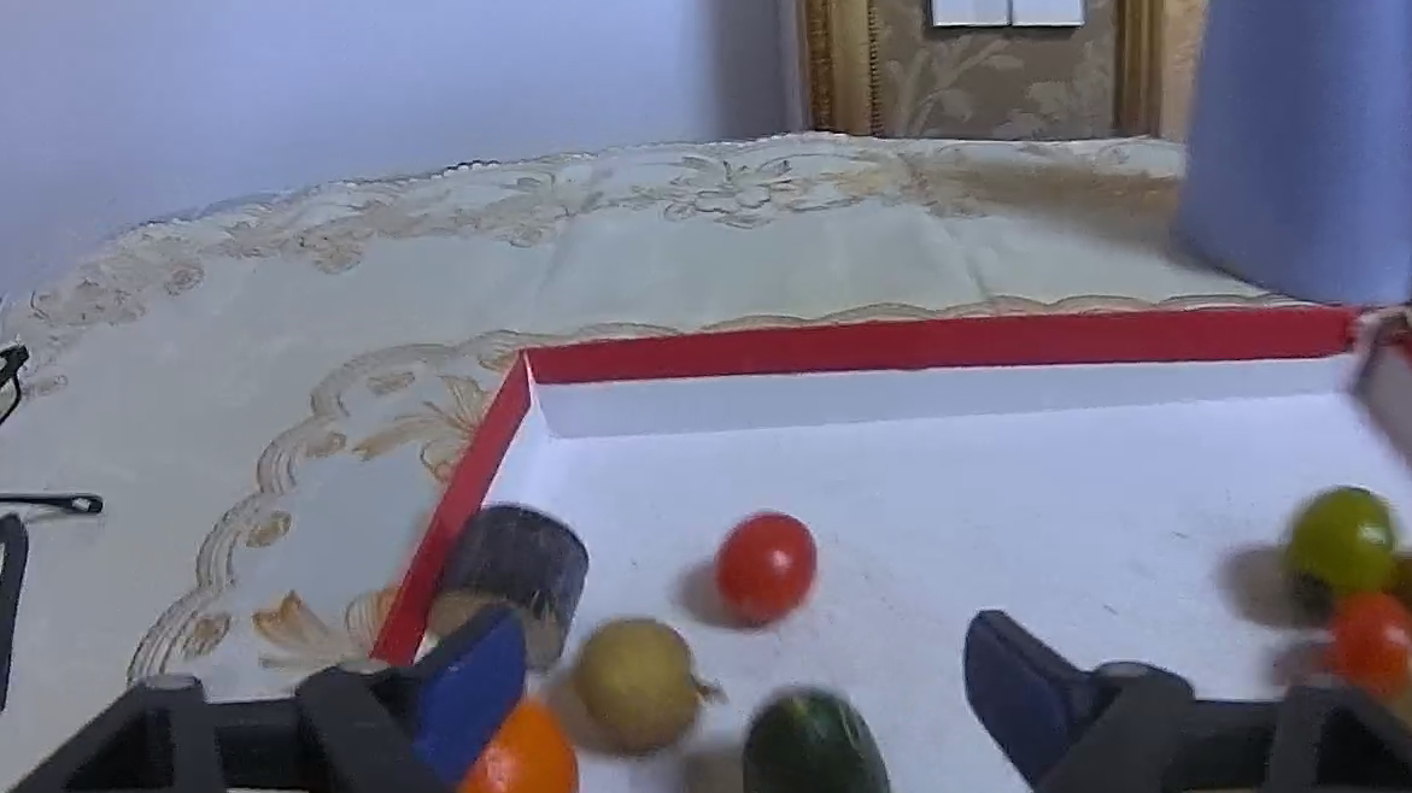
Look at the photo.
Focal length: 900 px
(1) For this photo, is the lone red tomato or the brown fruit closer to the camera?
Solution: The brown fruit.
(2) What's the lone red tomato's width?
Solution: 2.9 cm.
